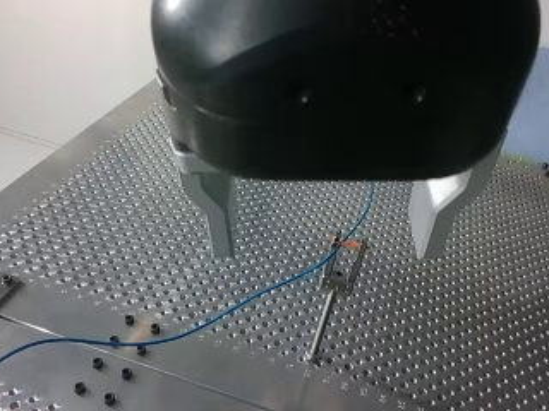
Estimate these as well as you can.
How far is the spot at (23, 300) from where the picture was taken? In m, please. ~0.560 m.
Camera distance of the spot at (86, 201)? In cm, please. ~70.9 cm.
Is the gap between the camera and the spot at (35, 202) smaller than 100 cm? Yes.
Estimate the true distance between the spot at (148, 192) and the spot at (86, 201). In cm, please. ~8.3 cm.
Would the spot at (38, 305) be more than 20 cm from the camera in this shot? Yes.
